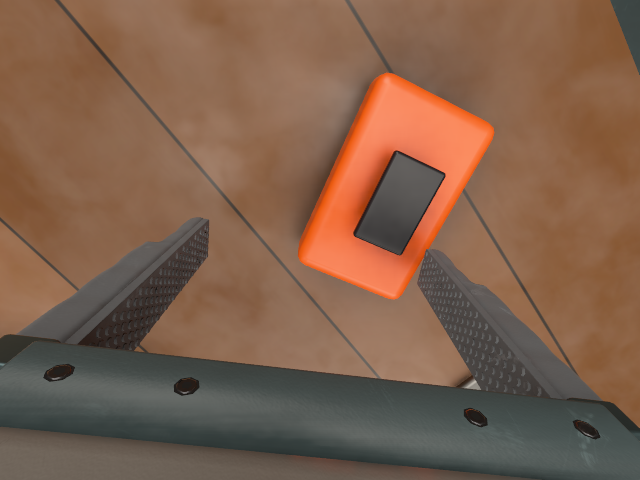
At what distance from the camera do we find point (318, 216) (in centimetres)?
22.1

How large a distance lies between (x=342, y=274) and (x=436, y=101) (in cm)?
12.0

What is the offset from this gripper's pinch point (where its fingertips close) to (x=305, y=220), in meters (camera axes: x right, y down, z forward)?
(-0.009, -0.022, 0.045)

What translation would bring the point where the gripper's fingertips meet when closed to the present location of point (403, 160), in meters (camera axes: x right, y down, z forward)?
(0.048, -0.051, -0.018)

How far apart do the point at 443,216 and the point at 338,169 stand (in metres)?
0.074

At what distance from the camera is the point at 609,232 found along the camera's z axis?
261 millimetres

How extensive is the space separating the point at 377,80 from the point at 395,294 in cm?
13.6

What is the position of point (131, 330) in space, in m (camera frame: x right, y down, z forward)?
(-0.065, 0.031, 0.119)

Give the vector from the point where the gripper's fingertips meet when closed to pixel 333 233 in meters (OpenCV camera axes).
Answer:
(0.011, -0.012, 0.013)

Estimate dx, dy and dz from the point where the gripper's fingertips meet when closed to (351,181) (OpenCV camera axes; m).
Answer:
(0.021, -0.043, 0.003)

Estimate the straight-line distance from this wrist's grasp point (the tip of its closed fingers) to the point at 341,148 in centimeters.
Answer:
7.3

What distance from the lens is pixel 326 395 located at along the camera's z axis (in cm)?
7.0

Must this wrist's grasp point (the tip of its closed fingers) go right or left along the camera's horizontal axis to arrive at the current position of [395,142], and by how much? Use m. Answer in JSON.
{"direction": "right", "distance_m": 0.046}

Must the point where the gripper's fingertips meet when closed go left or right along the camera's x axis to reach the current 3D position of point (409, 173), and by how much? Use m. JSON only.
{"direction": "right", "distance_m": 0.052}

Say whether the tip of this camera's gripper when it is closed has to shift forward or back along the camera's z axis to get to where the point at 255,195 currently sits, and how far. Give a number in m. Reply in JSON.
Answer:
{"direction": "forward", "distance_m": 0.039}

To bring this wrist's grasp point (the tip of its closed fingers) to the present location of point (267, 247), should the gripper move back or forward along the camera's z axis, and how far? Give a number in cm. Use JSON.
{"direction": "forward", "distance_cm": 5.2}

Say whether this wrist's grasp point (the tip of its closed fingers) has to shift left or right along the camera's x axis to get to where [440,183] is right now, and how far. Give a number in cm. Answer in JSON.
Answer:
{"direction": "right", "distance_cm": 7.0}

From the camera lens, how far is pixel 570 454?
0.215ft

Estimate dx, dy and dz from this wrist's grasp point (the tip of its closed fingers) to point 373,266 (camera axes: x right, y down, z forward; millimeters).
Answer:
(37, 10, 21)

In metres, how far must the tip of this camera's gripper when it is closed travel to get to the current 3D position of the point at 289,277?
0.068
